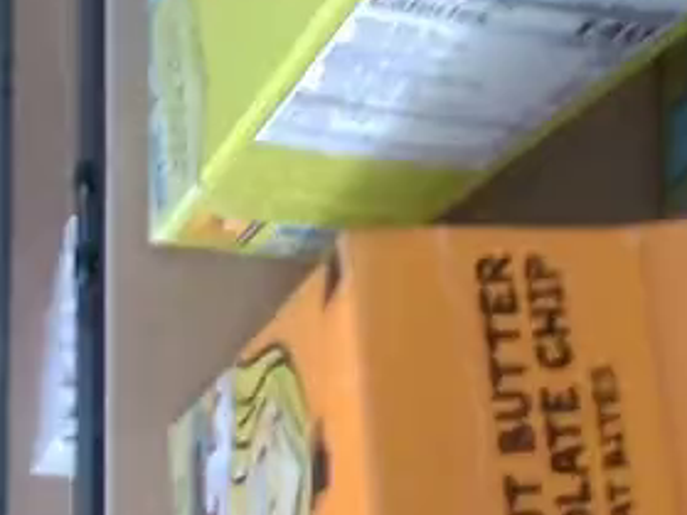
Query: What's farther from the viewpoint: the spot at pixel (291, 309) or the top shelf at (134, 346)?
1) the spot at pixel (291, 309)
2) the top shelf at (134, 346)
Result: 2
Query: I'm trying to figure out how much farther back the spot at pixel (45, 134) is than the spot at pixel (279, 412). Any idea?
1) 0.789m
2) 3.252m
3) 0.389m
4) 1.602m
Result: 1
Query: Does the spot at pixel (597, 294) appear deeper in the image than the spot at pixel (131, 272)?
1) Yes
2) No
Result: 2
